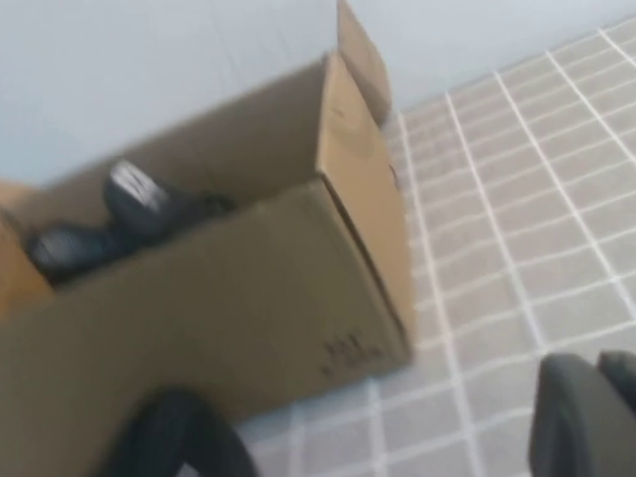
Query: how far is it the box seen at (194, 320) to the spot at pixel (584, 314)
Result: 21.2cm.
Query: Along the viewing direction, how far away is the box seen at (194, 320)?
Result: 42.2cm.
Query: I'd like to know how much farther the spot at pixel (482, 25) is than the spot at pixel (584, 314) from where the camera is.
Result: 31.4cm.
Query: Can you tell how far the spot at pixel (257, 47) is from the camera?
Result: 73.0cm.
Query: Which has more distance from the camera: the spot at pixel (309, 262) or the spot at pixel (520, 144)?
Result: The spot at pixel (520, 144).
Query: Depth estimate for the spot at pixel (28, 376), please.
Result: 44.8cm.
Query: Give the depth of the spot at pixel (51, 399) relative to the camera.
Result: 45.7cm.
Query: What is the true 3D distance from the spot at pixel (482, 25) to the spot at pixel (309, 262)?
Result: 41.8cm.
